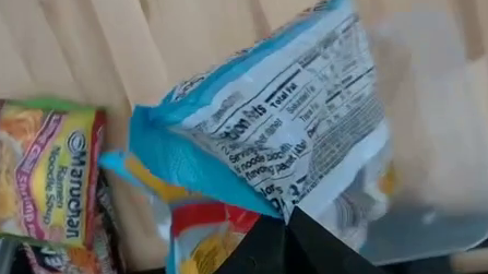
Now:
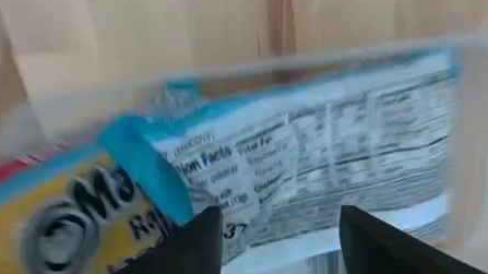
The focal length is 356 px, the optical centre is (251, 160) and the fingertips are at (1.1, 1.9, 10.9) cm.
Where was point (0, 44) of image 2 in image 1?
[122, 98]
